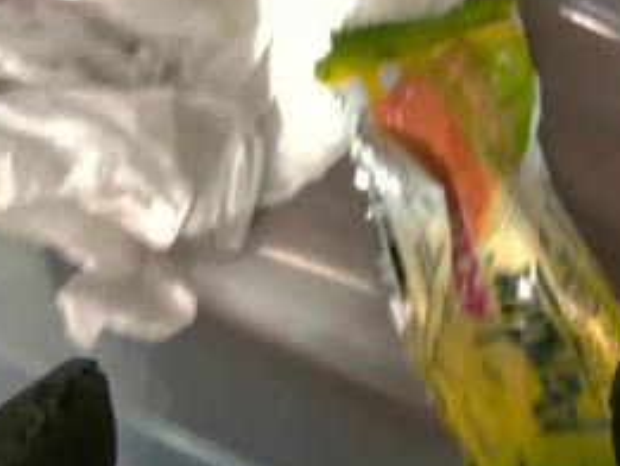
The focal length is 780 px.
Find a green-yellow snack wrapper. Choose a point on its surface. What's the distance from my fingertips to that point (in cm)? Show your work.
Where the fingertips would meet: at (347, 398), depth ≈ 9.5 cm
Green-yellow snack wrapper: at (509, 315), depth ≈ 17.2 cm
Forward = object depth - fingertip depth = 17.2 - 9.5 = 7.7 cm
Right of the fingertips ≈ 3.5 cm
Down from the fingertips ≈ 0.9 cm
Distance = √(forward² + right² + down²) = √(7.7² + 3.5² + 0.9²) = 8.5 cm
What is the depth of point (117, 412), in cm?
21.3
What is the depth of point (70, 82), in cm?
16.2
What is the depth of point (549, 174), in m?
0.205
